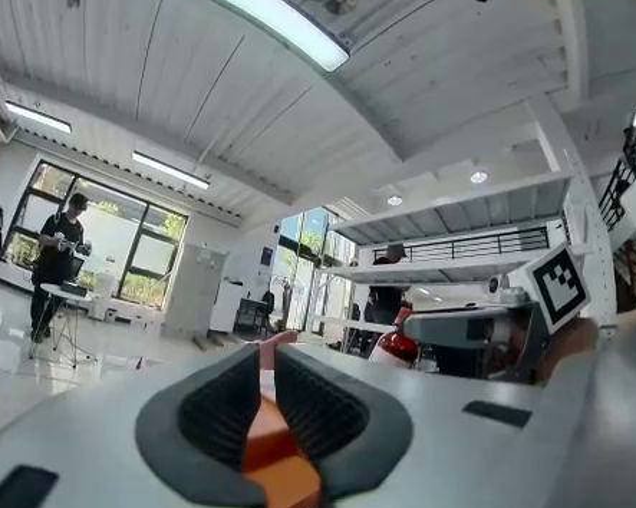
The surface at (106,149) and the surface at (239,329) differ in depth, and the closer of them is the surface at (106,149).
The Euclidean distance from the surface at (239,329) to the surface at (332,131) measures 4.4 meters.
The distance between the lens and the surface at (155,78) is 1.4 meters.
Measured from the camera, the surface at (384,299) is 2.5 meters away.
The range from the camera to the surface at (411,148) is 2.3 meters.
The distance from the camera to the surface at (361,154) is 2.6 meters.
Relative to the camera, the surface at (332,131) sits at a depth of 2.2 meters.
